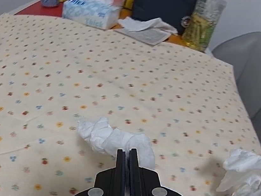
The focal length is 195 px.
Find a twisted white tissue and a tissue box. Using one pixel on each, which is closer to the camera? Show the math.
Twisted white tissue: pixel (112, 137), depth ≈ 14.4 cm
Tissue box: pixel (90, 11), depth ≈ 45.0 cm
Comparison: 14.4 < 45.0
Answer: twisted white tissue
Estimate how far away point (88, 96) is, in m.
0.287
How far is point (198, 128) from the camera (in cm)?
29.3
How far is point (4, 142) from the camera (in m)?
0.196
